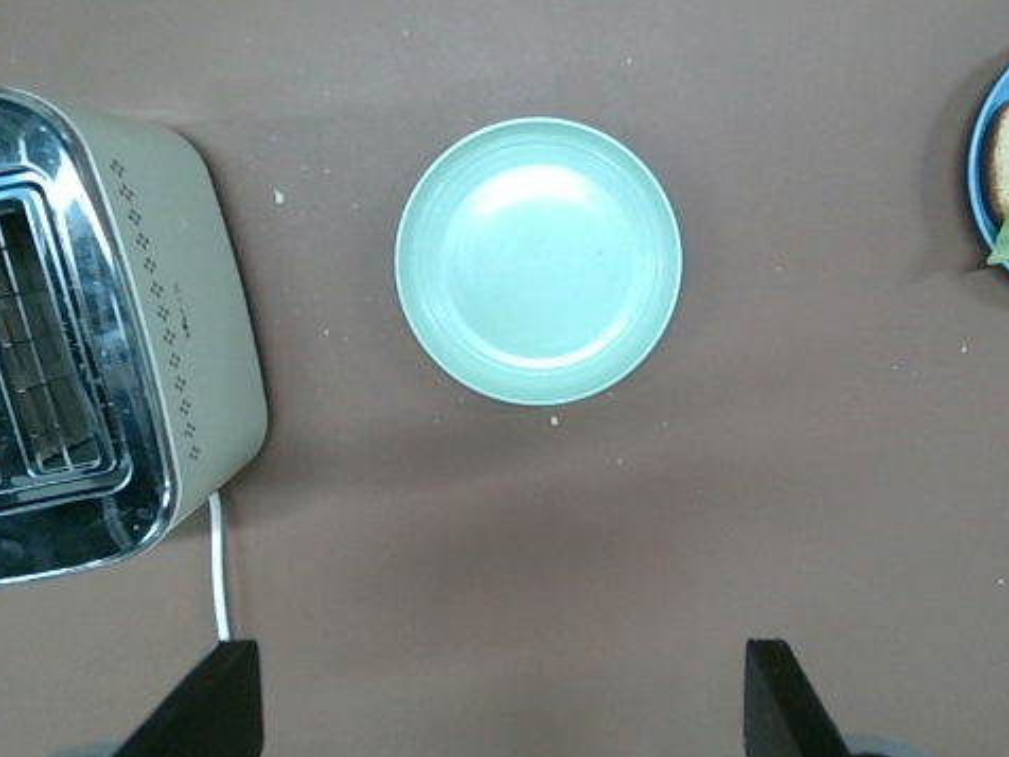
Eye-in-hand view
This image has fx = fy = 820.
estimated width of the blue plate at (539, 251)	199 mm
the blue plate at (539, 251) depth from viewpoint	586 mm
